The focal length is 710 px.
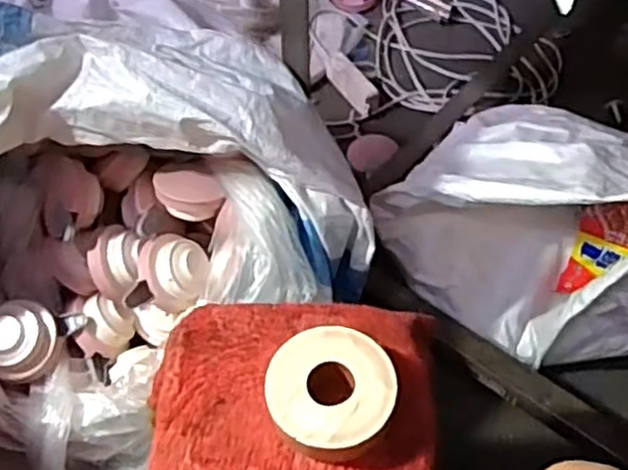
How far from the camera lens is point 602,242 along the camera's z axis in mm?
990

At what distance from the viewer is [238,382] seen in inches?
22.75

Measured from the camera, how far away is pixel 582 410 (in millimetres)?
859

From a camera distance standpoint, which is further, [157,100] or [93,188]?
[93,188]

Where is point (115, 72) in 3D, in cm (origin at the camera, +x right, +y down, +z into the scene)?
(-18.6, -15.3, 66.7)

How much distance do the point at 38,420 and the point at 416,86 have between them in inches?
35.90

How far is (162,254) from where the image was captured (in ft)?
2.442

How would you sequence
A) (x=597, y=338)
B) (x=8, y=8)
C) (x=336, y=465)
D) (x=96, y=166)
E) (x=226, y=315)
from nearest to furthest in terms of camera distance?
1. (x=336, y=465)
2. (x=226, y=315)
3. (x=8, y=8)
4. (x=96, y=166)
5. (x=597, y=338)

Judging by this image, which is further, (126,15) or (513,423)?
(513,423)

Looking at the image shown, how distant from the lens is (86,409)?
2.389 ft

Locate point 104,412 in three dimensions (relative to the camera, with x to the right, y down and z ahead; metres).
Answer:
(-0.209, 0.178, 0.706)

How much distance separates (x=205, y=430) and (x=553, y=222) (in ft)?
2.224

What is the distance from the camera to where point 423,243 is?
3.227ft

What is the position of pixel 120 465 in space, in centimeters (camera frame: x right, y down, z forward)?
(-20.2, 24.2, 74.0)

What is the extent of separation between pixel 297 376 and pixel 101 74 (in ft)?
1.134

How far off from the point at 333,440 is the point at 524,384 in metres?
0.444

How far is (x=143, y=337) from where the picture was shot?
31.80 inches

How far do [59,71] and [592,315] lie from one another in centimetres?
66.9

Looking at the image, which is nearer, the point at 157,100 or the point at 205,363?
the point at 205,363

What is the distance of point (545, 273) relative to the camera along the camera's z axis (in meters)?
1.028

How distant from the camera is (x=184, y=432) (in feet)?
1.815

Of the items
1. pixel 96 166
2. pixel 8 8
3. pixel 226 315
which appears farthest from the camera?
pixel 96 166

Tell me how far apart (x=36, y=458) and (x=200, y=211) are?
0.301 m
